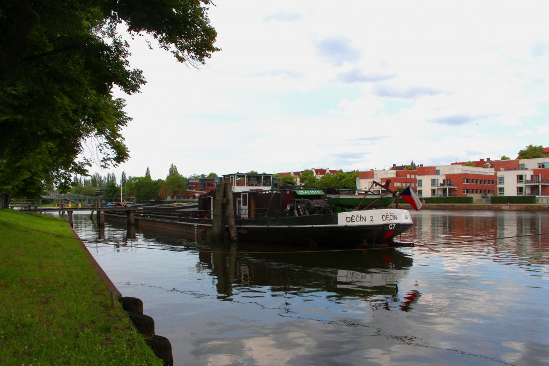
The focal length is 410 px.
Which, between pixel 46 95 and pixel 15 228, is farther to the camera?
pixel 15 228

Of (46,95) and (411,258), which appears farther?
(411,258)

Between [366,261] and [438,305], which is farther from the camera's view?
[366,261]

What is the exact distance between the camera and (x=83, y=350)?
5.35 meters

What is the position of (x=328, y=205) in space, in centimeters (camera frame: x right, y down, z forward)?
(294, 122, 2222)

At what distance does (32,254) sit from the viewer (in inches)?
494

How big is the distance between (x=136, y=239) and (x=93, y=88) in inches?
818

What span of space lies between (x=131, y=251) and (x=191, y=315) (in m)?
14.4

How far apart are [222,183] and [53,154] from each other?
9765mm

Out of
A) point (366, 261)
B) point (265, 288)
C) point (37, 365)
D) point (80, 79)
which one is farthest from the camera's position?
point (366, 261)

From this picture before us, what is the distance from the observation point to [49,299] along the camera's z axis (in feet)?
24.7

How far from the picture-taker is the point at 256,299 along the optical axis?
11539 millimetres

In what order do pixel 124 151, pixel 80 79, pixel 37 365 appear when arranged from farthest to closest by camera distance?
pixel 124 151
pixel 80 79
pixel 37 365

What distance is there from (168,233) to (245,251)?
47.2 ft

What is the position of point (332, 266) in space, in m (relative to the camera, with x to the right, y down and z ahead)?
(2.33, 3.35, 16.52)

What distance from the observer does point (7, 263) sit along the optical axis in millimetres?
10125

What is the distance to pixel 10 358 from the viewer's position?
4.86 m

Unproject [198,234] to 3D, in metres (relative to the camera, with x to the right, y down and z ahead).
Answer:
(-5.48, 3.71, 29.72)

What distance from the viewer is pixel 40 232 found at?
2023cm

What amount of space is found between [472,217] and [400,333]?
44617 mm

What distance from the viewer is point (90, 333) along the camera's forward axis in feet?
19.6

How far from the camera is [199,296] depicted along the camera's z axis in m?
11.9

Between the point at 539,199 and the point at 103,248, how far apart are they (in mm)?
74823
